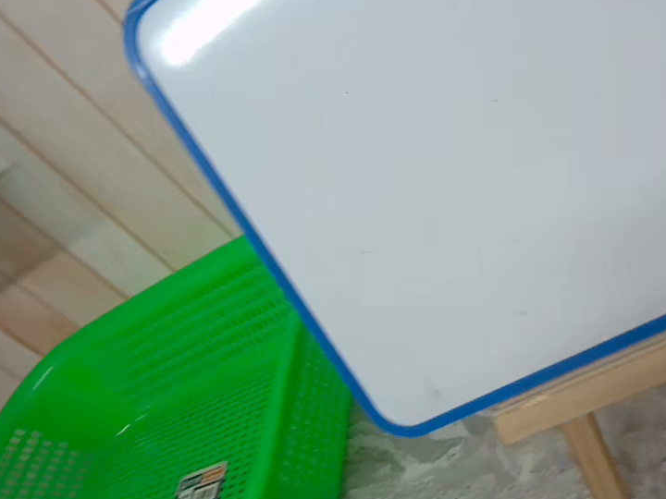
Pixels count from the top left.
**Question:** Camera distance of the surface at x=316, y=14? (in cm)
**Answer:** About 25.0 centimetres.

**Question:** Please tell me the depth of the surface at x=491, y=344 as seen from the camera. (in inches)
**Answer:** Estimated at 10.6 inches.

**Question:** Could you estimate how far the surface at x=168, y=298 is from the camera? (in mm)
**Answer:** Estimated at 587 millimetres.

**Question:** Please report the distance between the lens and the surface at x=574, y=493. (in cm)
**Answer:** About 30.9 centimetres.

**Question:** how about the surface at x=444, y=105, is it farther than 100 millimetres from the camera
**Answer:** Yes.

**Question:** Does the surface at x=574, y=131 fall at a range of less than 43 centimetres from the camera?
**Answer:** Yes.

